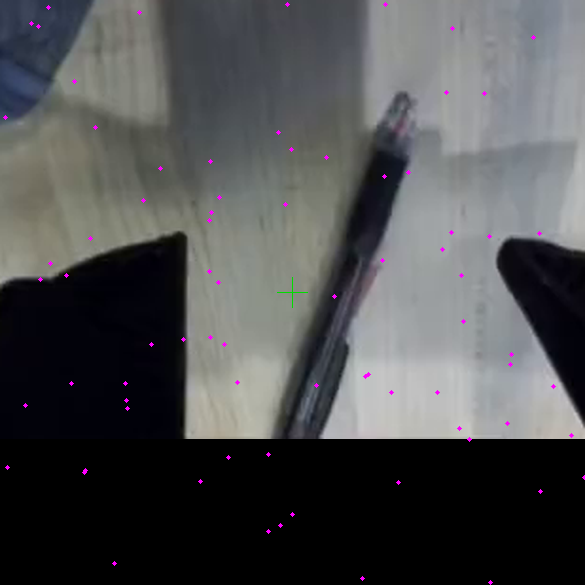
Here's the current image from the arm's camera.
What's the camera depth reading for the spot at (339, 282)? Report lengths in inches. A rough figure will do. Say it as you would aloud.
nine inches
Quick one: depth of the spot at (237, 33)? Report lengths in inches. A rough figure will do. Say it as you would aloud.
eight inches
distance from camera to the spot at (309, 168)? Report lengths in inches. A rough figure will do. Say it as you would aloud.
nine inches
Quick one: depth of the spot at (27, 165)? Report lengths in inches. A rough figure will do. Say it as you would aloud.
eight inches
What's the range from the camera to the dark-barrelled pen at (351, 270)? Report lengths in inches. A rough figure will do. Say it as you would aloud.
nine inches
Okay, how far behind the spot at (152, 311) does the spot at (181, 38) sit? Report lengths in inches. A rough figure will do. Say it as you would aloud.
two inches
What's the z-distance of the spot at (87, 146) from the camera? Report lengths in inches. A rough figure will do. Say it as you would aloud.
eight inches
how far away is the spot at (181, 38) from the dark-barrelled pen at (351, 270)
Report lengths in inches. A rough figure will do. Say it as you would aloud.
four inches
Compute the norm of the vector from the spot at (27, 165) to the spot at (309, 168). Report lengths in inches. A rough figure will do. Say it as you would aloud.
three inches
